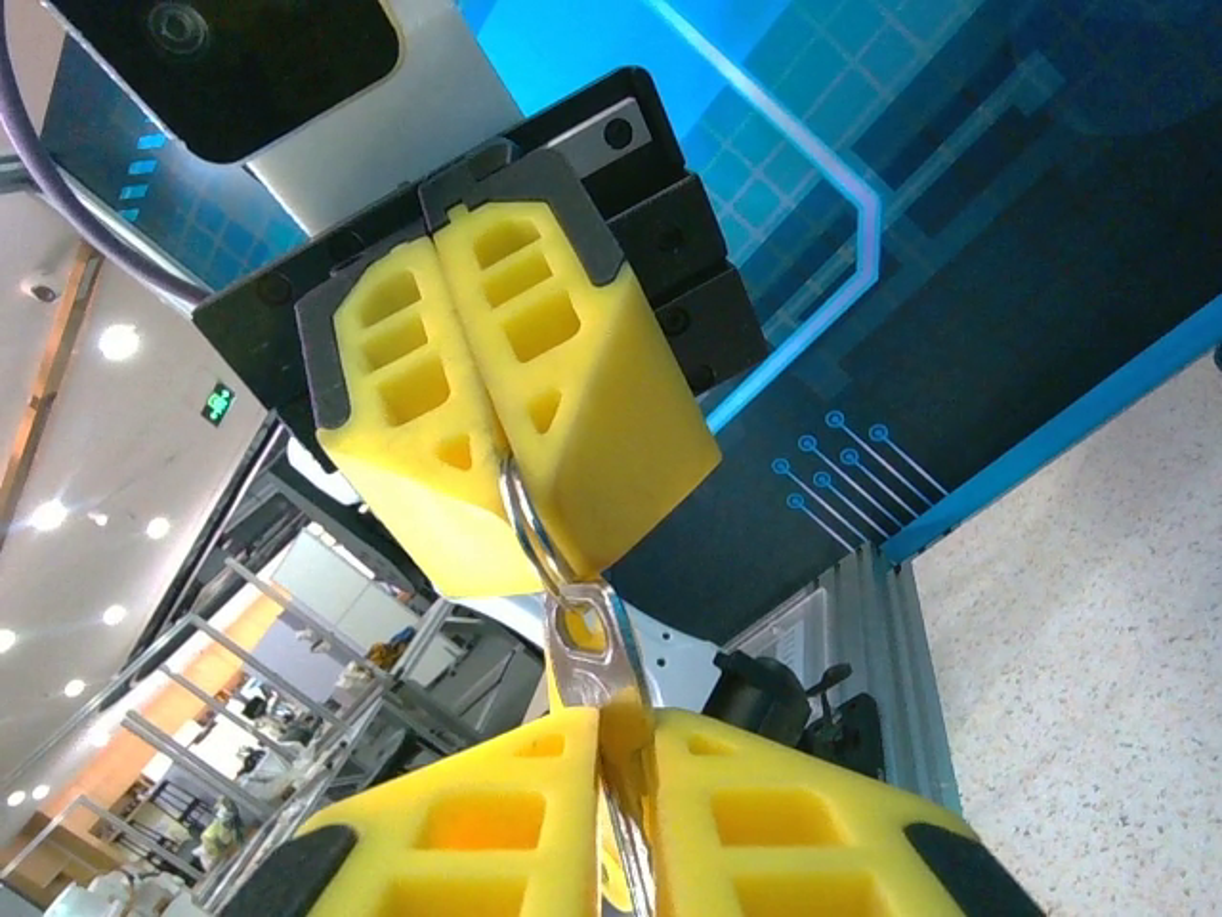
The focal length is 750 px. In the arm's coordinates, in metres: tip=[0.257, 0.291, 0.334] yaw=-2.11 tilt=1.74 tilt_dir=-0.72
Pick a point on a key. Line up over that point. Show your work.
Key: pixel (583, 646)
Spot straight below the gripper: (624, 744)
Error right in the image: about 0.006 m (measured in the arm's xy plane; from this camera angle, the point appears left of the landing spot)
Error up in the image: about 0.002 m
Image right, in the arm's axes = (cos(yaw), sin(yaw)) = (cos(-2.11), sin(-2.11)) = (-0.513, -0.858)
Image up, in the arm's axes = (-sin(yaw), cos(yaw)) = (0.858, -0.513)
Move = error right * image right + error up * image up = 0.006 * (-0.513, -0.858) + 0.002 * (0.858, -0.513) = (-0.001, -0.006) m
New position = tip + move = (0.257, 0.291) + (-0.001, -0.006) = (0.256, 0.285) m
Length of the move = sqrt((-0.001)^2 + (-0.006)^2) = 0.006 m
Lined up already (within 0.02 m)? 0.006 < 0.02, so yes
